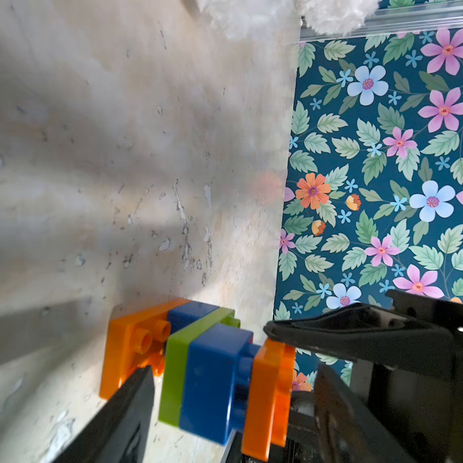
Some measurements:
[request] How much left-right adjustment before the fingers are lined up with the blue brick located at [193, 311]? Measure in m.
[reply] left: 0.025 metres
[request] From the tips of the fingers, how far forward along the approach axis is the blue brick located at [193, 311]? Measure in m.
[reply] 0.046 metres
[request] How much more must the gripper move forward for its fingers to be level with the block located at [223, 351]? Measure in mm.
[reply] 6 millimetres
